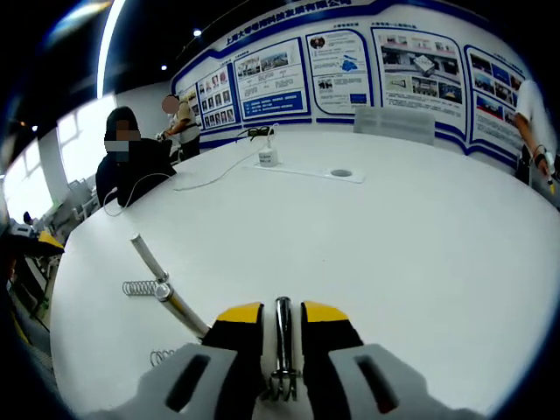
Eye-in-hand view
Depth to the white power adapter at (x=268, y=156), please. Depth: 391 millimetres.
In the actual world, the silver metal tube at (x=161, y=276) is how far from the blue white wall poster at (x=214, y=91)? Roughly 3499 millimetres.
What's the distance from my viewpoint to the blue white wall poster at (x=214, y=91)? Estimated at 2560 millimetres.
